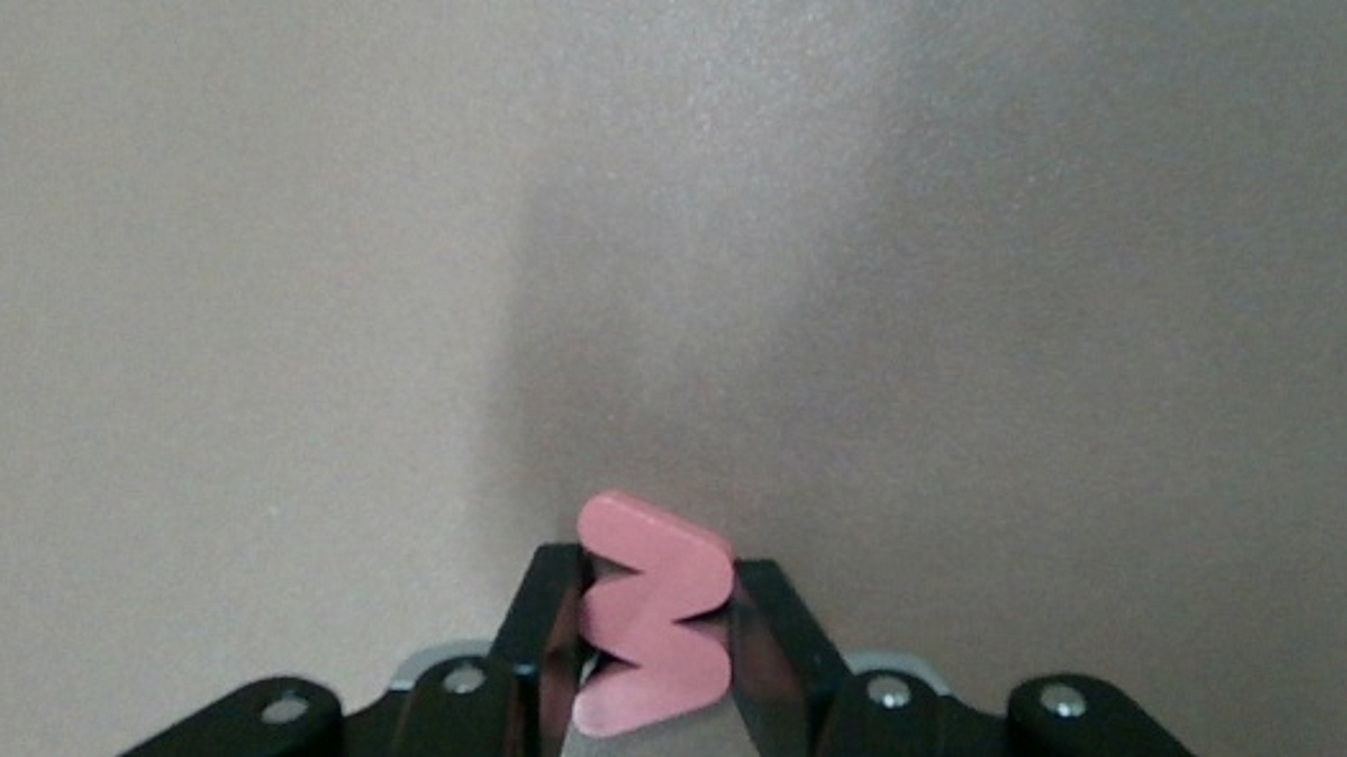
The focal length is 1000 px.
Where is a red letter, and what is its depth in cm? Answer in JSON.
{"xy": [652, 622], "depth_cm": 14.9}
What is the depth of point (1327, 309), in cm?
14.7
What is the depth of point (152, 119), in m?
0.174
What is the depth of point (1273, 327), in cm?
14.8
